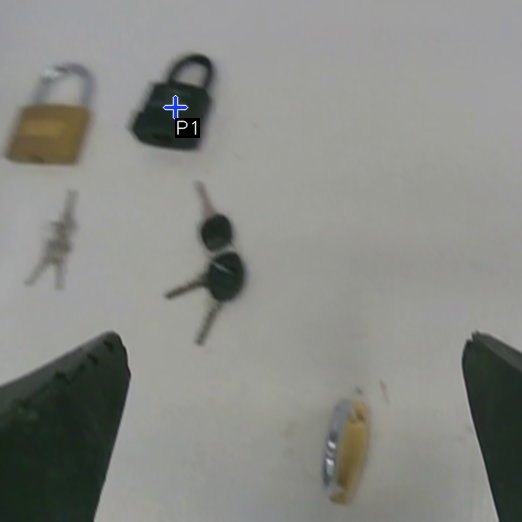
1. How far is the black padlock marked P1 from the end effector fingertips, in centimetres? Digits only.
35.1
